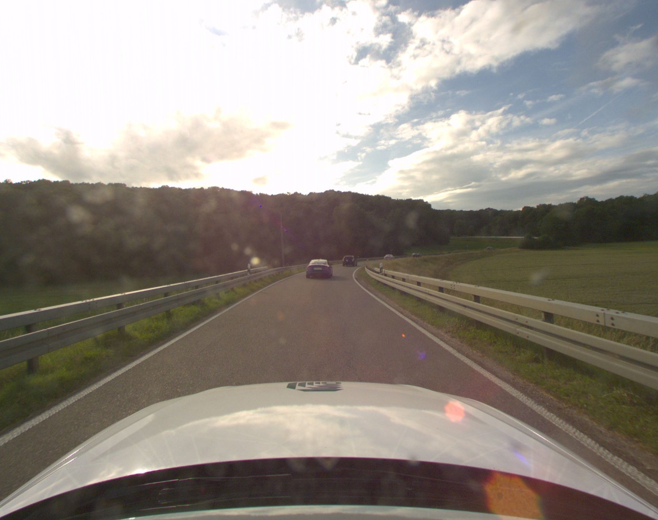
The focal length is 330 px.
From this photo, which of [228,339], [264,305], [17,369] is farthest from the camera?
[264,305]

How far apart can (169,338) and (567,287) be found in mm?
54528

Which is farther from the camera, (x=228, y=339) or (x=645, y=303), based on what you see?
(x=645, y=303)

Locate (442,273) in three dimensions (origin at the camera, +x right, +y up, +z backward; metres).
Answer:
(23.16, -2.72, -70.62)

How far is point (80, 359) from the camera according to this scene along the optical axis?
529 cm

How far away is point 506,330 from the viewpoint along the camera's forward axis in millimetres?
5226

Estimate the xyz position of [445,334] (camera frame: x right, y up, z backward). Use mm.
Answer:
(2322, -1487, -6941)

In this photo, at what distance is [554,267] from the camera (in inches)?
2817

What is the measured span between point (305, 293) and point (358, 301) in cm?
331

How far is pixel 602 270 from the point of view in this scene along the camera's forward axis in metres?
62.0

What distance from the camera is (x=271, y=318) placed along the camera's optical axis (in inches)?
352

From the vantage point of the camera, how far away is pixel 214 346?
6.31 metres

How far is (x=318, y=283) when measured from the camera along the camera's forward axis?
2024cm

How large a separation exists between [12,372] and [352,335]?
209 inches

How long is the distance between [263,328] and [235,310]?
2.78 m

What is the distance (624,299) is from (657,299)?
257 centimetres

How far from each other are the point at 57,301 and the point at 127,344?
195 feet

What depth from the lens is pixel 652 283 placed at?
155 ft

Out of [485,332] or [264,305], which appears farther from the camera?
[264,305]

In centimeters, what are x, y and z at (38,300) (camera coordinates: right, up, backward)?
(-4829, -655, -5230)

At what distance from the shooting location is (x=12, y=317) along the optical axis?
3835 centimetres

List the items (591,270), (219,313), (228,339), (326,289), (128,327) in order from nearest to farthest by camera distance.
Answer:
(128,327) < (228,339) < (219,313) < (326,289) < (591,270)

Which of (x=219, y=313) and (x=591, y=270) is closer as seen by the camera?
(x=219, y=313)
